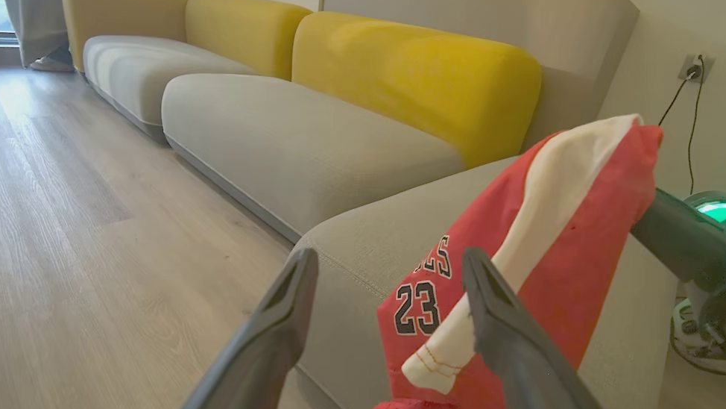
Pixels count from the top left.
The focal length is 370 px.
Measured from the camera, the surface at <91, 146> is 1644 mm away.
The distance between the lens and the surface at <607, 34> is 1116 mm.
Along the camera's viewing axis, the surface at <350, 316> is 510 mm out.
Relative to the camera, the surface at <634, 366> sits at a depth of 399 mm.
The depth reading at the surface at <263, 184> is 1092 mm.
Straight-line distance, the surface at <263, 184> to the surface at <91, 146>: 1044 mm.
